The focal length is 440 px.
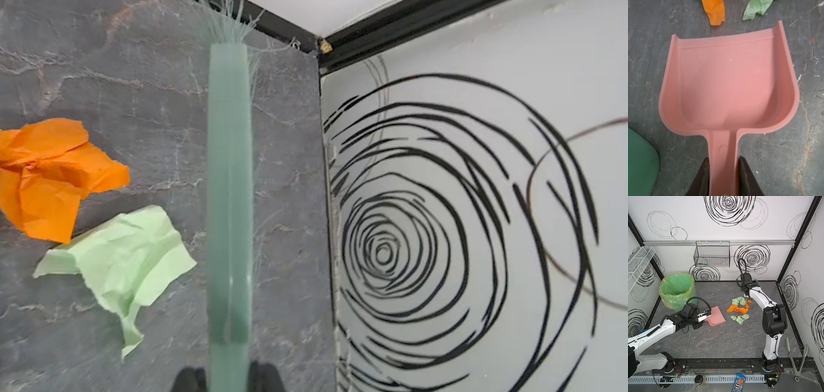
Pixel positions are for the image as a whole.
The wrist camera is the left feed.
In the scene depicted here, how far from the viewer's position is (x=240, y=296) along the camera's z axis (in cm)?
8.7

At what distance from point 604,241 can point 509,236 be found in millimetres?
60

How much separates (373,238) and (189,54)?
0.263 meters

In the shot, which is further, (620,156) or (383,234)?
(383,234)

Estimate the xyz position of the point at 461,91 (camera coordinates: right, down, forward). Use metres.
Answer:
(0.132, -0.094, 0.438)

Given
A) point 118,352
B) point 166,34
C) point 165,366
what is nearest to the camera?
point 118,352

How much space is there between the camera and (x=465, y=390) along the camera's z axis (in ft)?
1.368

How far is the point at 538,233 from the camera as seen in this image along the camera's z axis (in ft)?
1.290

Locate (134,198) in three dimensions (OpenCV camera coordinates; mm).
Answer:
(-121, 2, 281)

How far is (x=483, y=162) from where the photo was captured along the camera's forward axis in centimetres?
42.3

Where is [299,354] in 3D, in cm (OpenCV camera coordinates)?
(-1.6, 12.1, 38.7)

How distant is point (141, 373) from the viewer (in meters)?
0.275

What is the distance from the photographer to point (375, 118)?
0.496 meters

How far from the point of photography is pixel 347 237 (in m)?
0.503

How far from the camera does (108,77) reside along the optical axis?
0.273m

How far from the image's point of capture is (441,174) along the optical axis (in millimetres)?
445

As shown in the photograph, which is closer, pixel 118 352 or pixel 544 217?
pixel 118 352

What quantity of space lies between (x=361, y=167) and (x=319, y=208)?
9.4cm

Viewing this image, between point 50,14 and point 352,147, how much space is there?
339mm

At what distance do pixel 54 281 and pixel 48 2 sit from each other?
164mm

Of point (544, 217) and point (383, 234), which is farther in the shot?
point (383, 234)

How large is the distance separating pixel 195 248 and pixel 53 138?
0.413ft

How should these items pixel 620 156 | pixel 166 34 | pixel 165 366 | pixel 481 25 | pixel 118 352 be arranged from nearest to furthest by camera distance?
pixel 118 352
pixel 165 366
pixel 166 34
pixel 620 156
pixel 481 25
